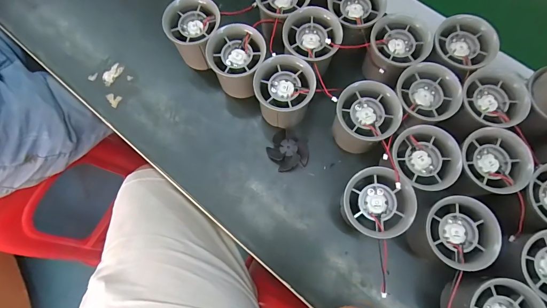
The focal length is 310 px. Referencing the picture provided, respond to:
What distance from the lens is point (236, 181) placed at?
0.315 meters

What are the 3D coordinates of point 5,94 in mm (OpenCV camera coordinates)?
(-455, -100, 524)

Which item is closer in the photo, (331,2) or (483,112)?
(483,112)

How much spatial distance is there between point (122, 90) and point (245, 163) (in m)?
0.163

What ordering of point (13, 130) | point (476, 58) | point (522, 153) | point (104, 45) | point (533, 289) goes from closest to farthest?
point (533, 289), point (522, 153), point (476, 58), point (104, 45), point (13, 130)

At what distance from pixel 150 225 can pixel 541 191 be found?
44.7 centimetres

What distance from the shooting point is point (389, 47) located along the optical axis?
0.982 ft

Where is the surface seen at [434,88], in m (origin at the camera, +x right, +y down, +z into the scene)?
(0.149, -0.061, 0.285)

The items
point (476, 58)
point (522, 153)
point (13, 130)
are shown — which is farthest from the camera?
point (13, 130)

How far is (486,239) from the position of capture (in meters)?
0.246

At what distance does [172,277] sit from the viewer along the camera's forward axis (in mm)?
416

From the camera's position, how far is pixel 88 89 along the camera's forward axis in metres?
0.342

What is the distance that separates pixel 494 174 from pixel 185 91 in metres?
0.309

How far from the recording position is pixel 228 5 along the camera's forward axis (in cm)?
37.2

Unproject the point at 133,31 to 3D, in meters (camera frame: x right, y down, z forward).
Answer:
(-0.163, -0.143, 0.361)

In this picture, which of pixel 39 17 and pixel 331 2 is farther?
pixel 39 17

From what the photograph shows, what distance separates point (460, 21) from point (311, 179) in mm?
204

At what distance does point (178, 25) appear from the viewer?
30.8 centimetres

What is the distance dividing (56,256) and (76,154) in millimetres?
319

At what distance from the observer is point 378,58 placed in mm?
298

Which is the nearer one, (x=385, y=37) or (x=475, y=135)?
(x=475, y=135)

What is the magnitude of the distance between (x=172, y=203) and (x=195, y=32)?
259mm

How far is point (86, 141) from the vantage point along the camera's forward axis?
626mm
